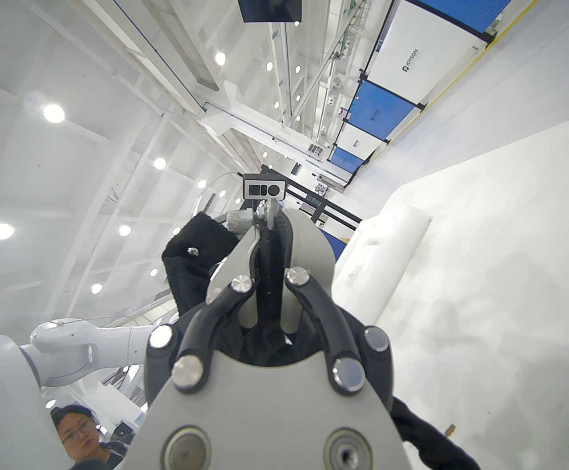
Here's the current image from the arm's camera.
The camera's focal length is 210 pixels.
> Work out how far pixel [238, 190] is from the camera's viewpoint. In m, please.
6.19 m
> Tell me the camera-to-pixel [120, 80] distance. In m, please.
3.00 m
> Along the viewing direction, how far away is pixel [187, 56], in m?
3.39 m
